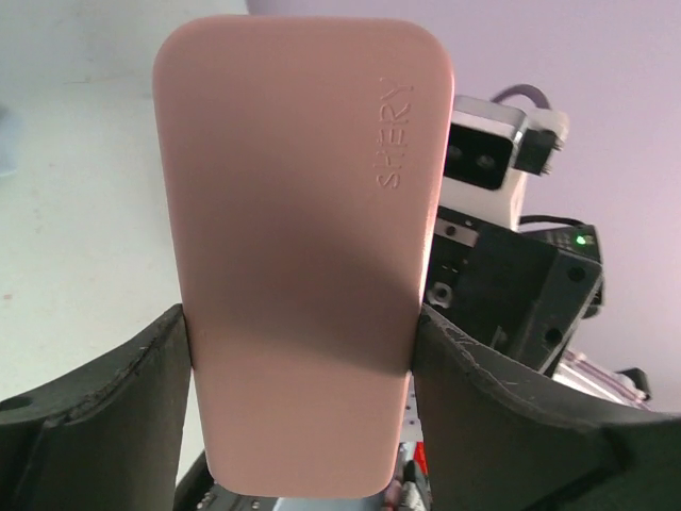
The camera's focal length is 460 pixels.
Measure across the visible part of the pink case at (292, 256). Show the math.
True span ≈ 6.4 cm
Edges: (175, 254), (425, 260)
Apparent span = sqrt((425 - 175)^2 + (260 - 254)^2) = 250 px
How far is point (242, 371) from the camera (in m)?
0.13
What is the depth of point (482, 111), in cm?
23.4
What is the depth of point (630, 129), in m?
0.64
